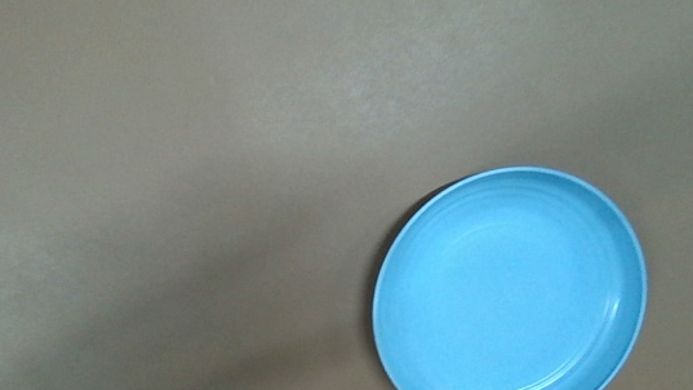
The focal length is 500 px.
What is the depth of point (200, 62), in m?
0.323
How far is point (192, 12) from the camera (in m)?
0.316
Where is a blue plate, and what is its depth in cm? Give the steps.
Pixel: (511, 291)
Endpoints: (374, 300), (645, 300)
Apparent size = 645 - 374 = 271 px
Real size ~ 19.5 cm
Distance = focal length * real size / apparent size = 500 * 19.5 / 271 = 36.0 cm
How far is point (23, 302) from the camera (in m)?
0.350
